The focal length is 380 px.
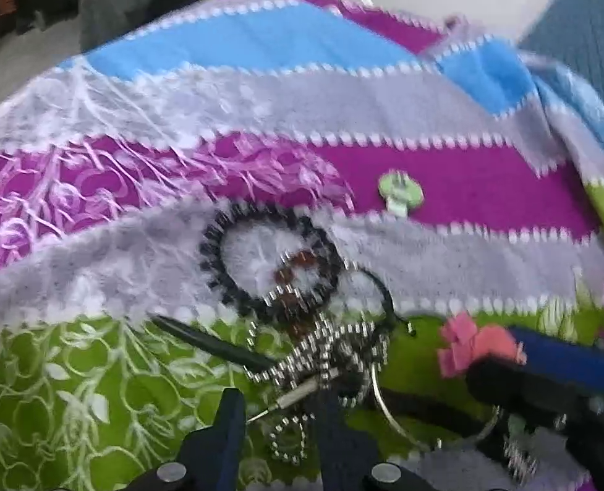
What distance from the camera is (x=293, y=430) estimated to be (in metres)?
0.120

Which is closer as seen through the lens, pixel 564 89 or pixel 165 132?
pixel 165 132

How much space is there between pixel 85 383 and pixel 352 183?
147 mm

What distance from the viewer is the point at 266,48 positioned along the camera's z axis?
0.221 meters

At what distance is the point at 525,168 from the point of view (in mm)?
221

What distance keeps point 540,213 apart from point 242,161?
19.1 cm

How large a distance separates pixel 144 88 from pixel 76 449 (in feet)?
0.602

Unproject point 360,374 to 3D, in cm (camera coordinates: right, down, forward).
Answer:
(2.1, 4.5, 12.8)

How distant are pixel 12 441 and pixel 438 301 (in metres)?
0.182

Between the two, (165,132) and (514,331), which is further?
(165,132)

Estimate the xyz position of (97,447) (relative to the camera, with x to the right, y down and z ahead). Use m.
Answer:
(-0.061, 0.058, 0.089)

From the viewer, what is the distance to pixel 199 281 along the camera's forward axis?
135mm

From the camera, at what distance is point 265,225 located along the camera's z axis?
0.155 m

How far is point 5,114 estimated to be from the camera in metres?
0.137

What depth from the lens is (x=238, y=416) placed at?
0.319 feet

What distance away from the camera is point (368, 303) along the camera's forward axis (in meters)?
0.155

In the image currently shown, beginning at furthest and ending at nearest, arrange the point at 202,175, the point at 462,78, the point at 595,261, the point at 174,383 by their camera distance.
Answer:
the point at 462,78
the point at 595,261
the point at 202,175
the point at 174,383

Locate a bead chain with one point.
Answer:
(325,349)
